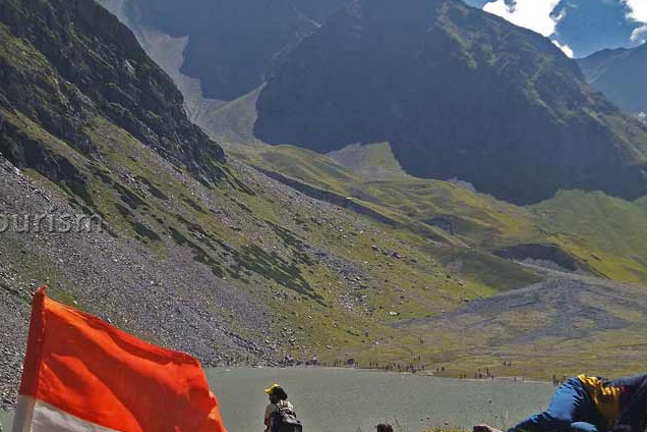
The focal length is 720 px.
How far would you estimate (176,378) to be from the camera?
7675 millimetres

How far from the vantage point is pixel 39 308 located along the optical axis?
20.8ft

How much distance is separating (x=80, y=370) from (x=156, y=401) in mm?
996

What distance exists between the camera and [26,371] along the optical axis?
6.17 m

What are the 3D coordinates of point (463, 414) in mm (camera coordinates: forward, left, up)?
(64273, -12285, -17531)

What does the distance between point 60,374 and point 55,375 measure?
62mm

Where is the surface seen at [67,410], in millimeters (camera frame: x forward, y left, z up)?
(6401, 2315, -1753)

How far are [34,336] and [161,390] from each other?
67.0 inches

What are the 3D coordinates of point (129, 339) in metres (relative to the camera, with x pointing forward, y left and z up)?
(7.27, 1.98, -1.26)

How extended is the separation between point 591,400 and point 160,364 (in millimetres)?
11361

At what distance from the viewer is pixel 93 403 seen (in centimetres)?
664

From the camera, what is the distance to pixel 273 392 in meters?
20.1

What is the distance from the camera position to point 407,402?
7206cm

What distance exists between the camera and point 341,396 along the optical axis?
7438cm

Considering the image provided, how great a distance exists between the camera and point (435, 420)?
58.3m

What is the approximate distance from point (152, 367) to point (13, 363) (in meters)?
58.2

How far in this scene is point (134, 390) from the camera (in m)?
7.12

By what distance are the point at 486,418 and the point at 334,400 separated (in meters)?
17.3
